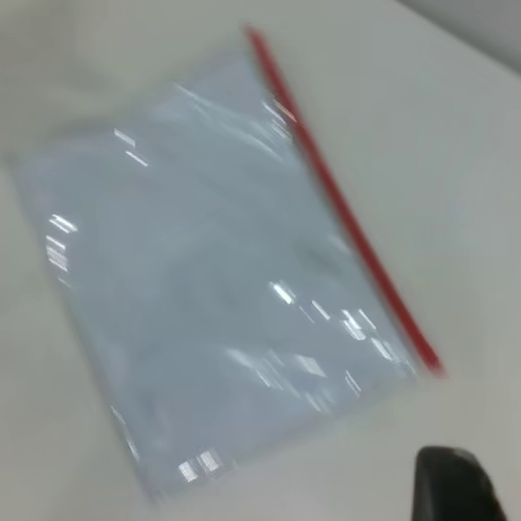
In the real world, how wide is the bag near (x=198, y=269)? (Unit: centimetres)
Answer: 23.0 cm
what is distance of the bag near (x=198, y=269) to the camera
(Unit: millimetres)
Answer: 660 mm
